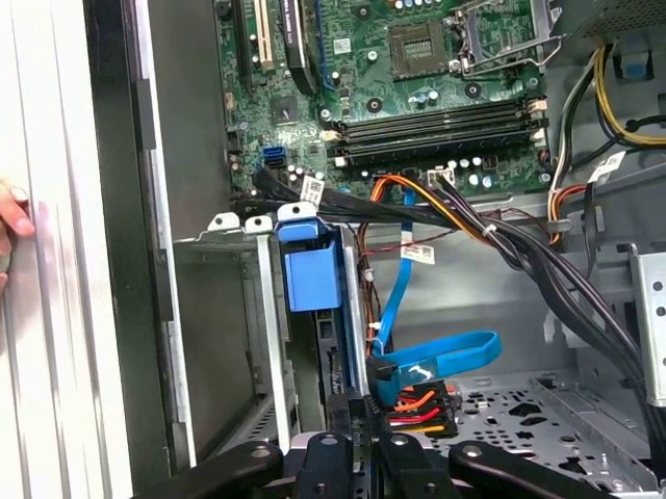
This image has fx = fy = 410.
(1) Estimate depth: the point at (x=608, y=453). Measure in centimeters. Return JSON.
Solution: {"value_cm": 20.4}
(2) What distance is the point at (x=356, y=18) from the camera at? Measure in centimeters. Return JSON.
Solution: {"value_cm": 32.7}
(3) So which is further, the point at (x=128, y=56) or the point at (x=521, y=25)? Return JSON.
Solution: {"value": "point at (x=521, y=25)"}
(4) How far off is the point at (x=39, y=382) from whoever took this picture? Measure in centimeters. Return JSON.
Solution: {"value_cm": 37.8}
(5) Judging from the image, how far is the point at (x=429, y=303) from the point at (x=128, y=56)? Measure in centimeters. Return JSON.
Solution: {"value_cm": 26.3}
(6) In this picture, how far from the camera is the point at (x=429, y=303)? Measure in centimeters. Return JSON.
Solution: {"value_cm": 33.7}
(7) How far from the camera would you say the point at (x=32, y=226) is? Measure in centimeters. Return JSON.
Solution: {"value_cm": 37.9}
